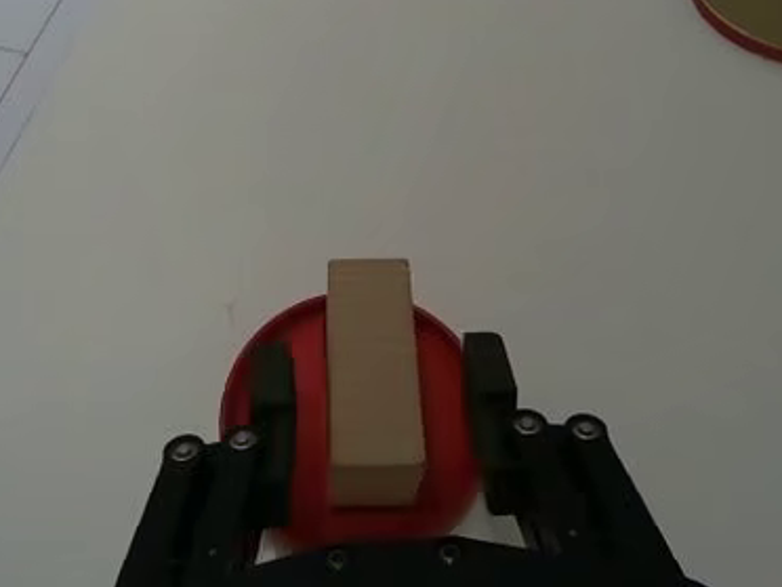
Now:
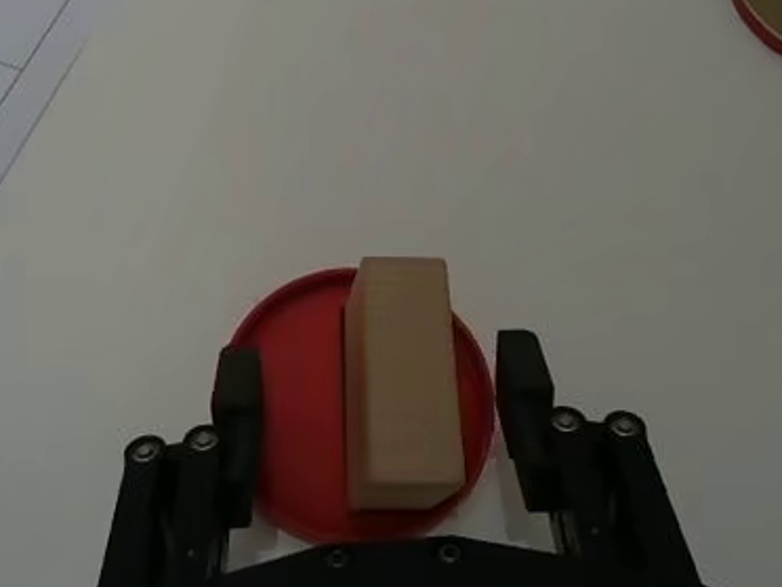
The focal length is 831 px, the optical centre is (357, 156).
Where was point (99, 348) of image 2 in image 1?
[58, 392]
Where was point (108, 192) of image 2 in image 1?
[64, 242]
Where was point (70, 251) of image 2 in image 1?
[29, 301]
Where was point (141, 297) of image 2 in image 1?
[98, 340]
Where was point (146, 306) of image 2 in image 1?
[103, 348]
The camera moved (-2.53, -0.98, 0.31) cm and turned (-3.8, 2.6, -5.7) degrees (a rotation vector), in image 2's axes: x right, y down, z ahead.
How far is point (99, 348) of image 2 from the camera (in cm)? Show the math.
Match in image 1: (58, 392)
Lens distortion: small
Corrected for the turn = (58, 392) rotated by (3.8, -2.6, 5.7) degrees = (0, 305)
Parallax in x = 0 - 99 = -99 px
Pixels from centre = 0 - 357 = -357 px
Depth = (focal length × move right - pixels from centre × move ahead) / parallax = (831 × (-2.53) - (-357) × 0.31) / (-99) = (-2102.43 - (-110.67)) / (-99) = -1991.76 / (-99) = 20.1 cm
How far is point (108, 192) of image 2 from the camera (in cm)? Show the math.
Match in image 1: (64, 242)
Lens distortion: small
Corrected for the turn = (64, 242) rotated by (3.8, -2.6, 5.7) degrees = (18, 156)
Parallax in x = 18 - 108 = -90 px
Pixels from centre = 18 - 357 = -339 px
Depth = (focal length × move right - pixels from centre × move ahead) / parallax = (831 × (-2.53) - (-339) × 0.31) / (-90) = (-2102.43 - (-105.09)) / (-90) = -1997.34 / (-90) = 22.2 cm
